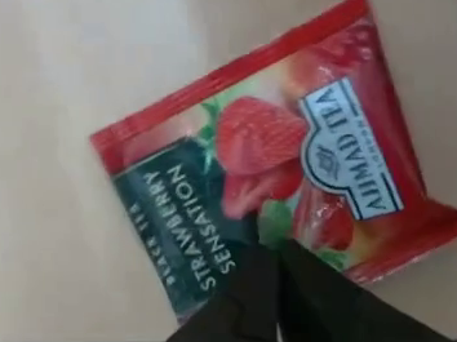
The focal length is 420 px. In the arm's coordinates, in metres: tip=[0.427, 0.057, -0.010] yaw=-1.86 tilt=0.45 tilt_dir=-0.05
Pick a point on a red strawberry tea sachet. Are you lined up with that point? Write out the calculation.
Red strawberry tea sachet: at (267, 159)
Going straight down, the gripper lands at: (270, 250)
Offset right in the picture ≈ -0.001 m
Offset up in the picture ≈ 0.023 m
Picture right, in the arm's axes = (cos(yaw), sin(yaw)) = (cos(-1.86), sin(-1.86)) = (-0.285, -0.958)
Picture up, in the arm's axes = (-sin(yaw), cos(yaw)) = (0.958, -0.285)
Move = offset right * picture right + offset up * picture up = -0.001 * (-0.285, -0.958) + 0.023 * (0.958, -0.285) = (0.022, -0.006) m
Goal = tip + move = (0.427, 0.057) + (0.022, -0.006) = (0.449, 0.051) m
Distance to move = sqrt(0.022^2 + (-0.006)^2) = 0.023 m
Lined up (within 0.02 m)? 0.023 >= 0.02, so no
